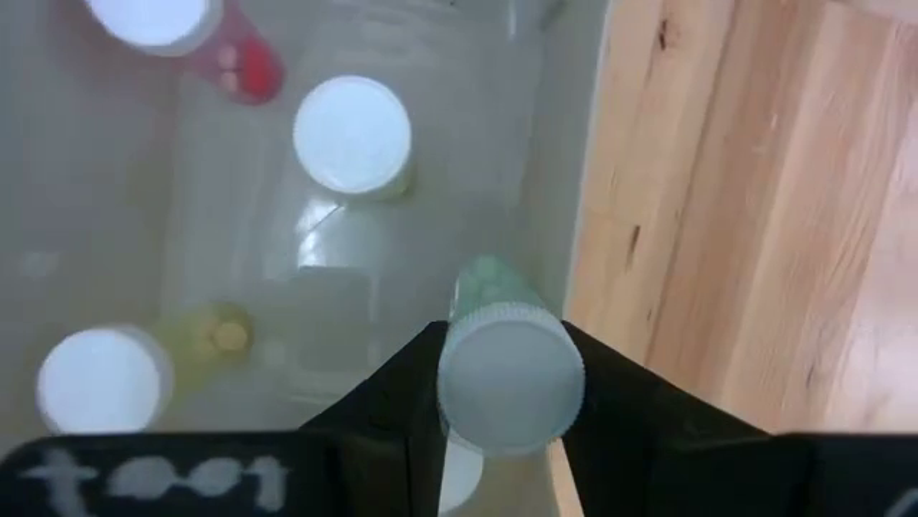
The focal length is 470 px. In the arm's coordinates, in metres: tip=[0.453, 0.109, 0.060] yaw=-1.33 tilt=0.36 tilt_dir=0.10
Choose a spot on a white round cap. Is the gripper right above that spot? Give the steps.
White round cap: pixel (352, 124)
Going straight down, the gripper lands at: (505, 344)
Error right in the picture ≈ -0.035 m
Error up in the picture ≈ 0.050 m
Picture right, in the arm's axes = (cos(yaw), sin(yaw)) = (cos(-1.33), sin(-1.33)) = (0.238, -0.971)
Picture up, in the arm's axes = (-sin(yaw), cos(yaw)) = (0.971, 0.238)
Move = error right × picture right + error up × picture up = -0.035 × (0.238, -0.971) + 0.050 × (0.971, 0.238) = (0.040, 0.046) m
Target = tip + move = (0.453, 0.109) + (0.040, 0.046) = (0.493, 0.155) m
Length of the move = √(0.040² + 0.046²) = 0.061 m
Lined up (within 0.02 m)? 0.061 ≥ 0.02, so no
